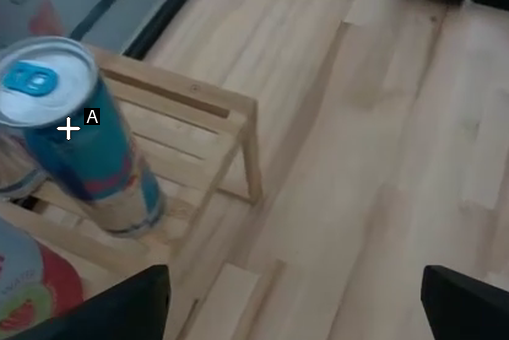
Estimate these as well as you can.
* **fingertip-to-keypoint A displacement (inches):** left by 4.0, up by 1.3 and forward by 3.4
